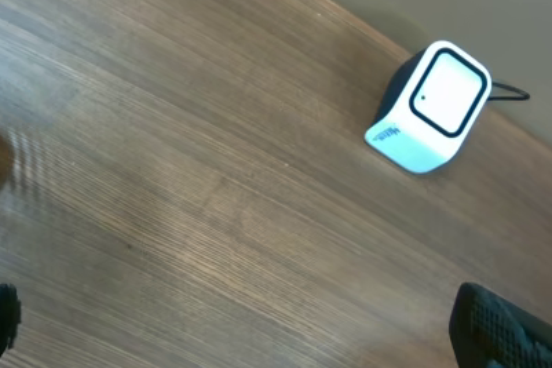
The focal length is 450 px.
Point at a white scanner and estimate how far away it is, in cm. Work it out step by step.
Location: (438, 93)
Endpoints: (397, 163), (461, 50)
Size in pixels = √((461 - 397)² + (163 - 50)²) = 130 px
True size ≈ 14.1 cm
Distance from the camera = focal length · true size / size in pixels = 450 · 14.1 / 130 = 48.8 cm
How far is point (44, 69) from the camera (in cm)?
43.2
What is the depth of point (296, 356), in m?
0.429
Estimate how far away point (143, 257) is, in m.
0.411
